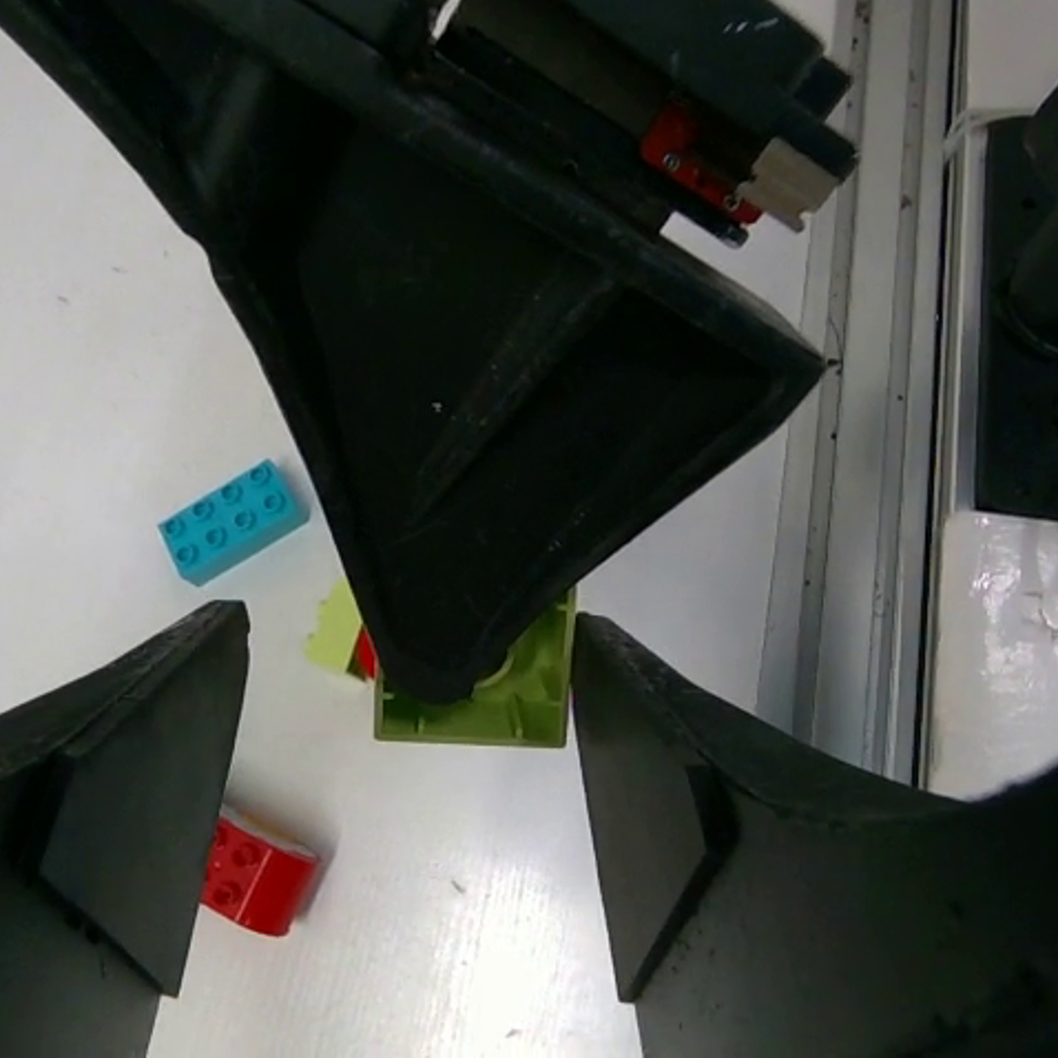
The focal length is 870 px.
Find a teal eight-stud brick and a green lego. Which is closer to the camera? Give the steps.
Teal eight-stud brick: pixel (244, 516), depth ≈ 40.9 cm
Green lego: pixel (514, 709), depth ≈ 14.5 cm
Depths: 14.5 < 40.9
Closer: green lego
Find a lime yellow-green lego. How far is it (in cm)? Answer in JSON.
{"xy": [337, 631], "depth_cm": 37.2}
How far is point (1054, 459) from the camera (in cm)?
35.7
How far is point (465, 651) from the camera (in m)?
0.129
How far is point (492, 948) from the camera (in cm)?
35.2
